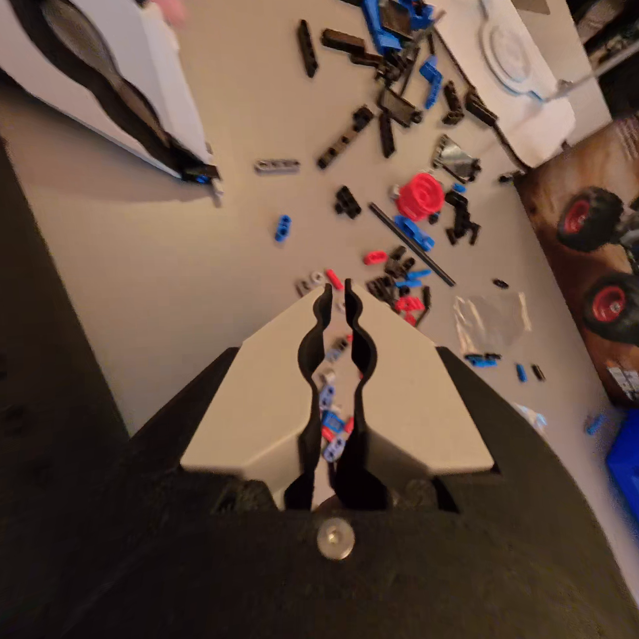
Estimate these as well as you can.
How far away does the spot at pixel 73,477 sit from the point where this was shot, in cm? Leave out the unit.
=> 13.1
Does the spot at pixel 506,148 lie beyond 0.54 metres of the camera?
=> No.
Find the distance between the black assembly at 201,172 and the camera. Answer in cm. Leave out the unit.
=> 17.7
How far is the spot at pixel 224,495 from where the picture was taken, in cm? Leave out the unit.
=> 6.0
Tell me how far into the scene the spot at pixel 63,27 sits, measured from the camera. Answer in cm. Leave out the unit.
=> 14.5
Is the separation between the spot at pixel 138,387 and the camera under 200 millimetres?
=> Yes.
